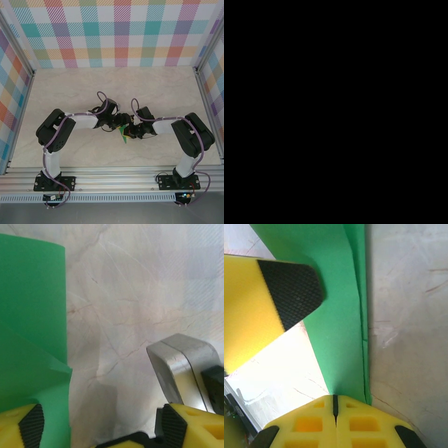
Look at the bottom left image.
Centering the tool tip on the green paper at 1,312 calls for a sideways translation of 4.0 cm left.
